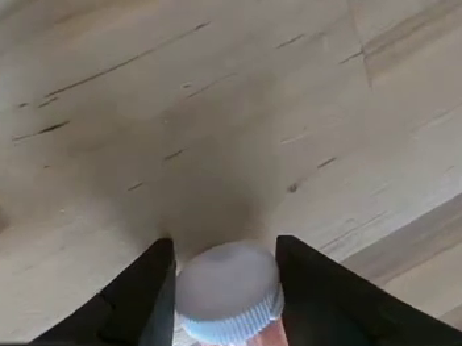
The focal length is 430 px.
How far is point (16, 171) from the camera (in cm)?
9.3
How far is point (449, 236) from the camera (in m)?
0.133
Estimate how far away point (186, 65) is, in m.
0.094
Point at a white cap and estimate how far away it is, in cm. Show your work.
Position in the image: (228, 300)
Endpoints: (220, 246), (236, 343)
Span in the image = sqrt((236 - 220)^2 + (343 - 246)^2) = 98 px
Actual span: about 2.3 cm
Distance from the camera = focal length * actual span / span in the image = 430 * 2.3 / 98 = 10.1 cm
